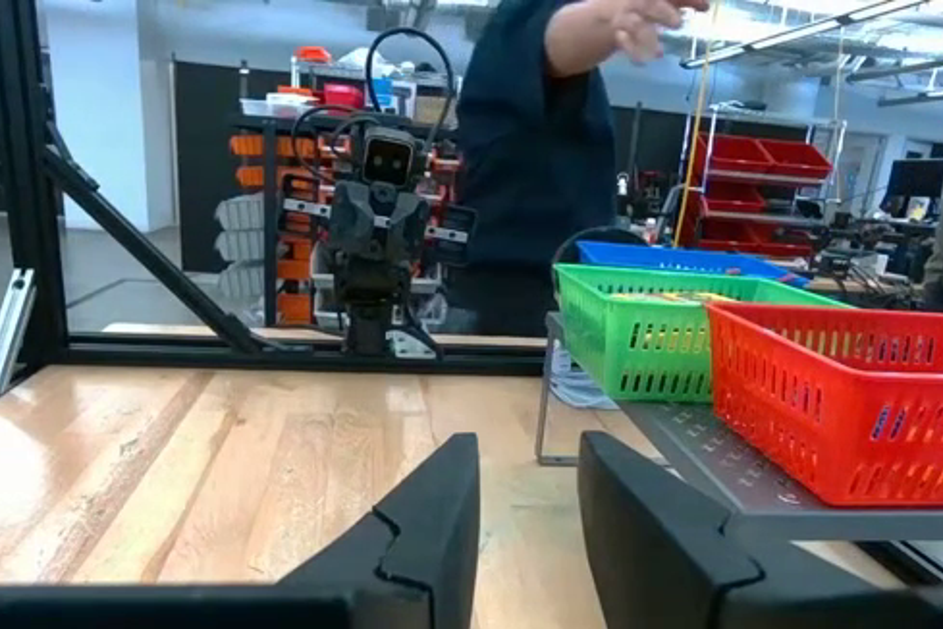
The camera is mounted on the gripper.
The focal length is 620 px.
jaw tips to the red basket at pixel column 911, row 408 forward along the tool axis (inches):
4.0
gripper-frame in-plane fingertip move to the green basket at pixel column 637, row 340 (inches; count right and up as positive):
[3.0, -2.0]
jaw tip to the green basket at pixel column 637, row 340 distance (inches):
8.7
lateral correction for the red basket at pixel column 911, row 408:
right
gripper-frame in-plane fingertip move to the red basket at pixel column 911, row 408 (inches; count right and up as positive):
[5.7, -1.6]
